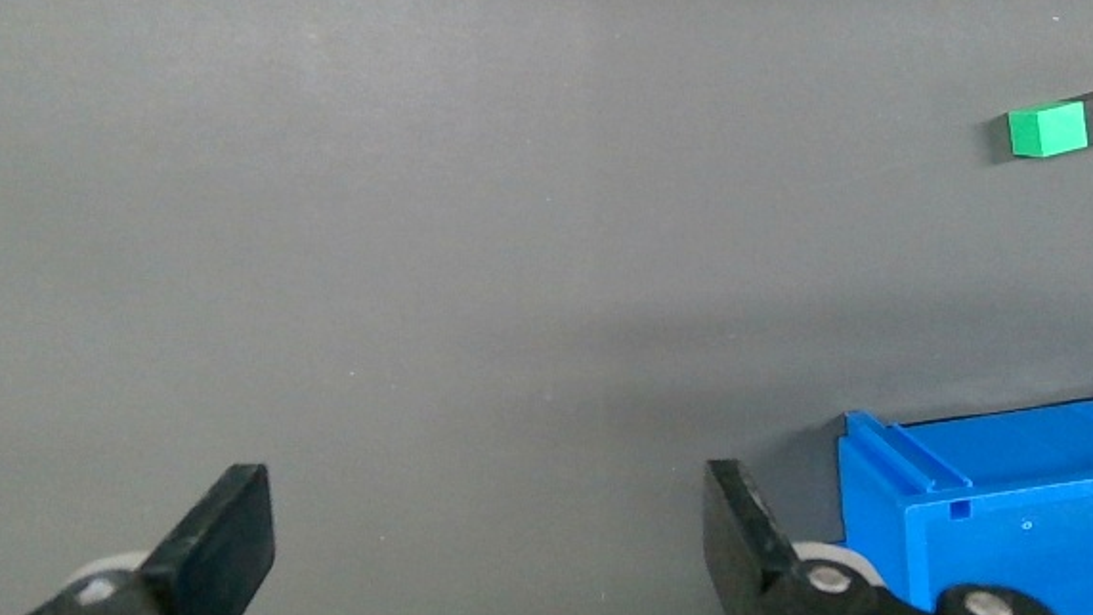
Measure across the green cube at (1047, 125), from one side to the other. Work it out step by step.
Real size ≈ 3.9 cm
Edge pixels: (1045, 103), (1051, 154)
Size in pixels = √((1051 - 1045)² + (154 - 103)²) = 51 px
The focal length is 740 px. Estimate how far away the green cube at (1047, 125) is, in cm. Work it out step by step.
Distance from the camera = focal length × real size / size in pixels = 740 × 3.9 / 51 = 56.6 cm
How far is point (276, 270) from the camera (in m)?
0.588
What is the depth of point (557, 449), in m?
0.611
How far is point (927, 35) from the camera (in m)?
0.576
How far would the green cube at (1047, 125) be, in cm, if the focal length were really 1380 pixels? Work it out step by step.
Distance from the camera = focal length × real size / size in pixels = 1380 × 3.9 / 51 = 105.5 cm
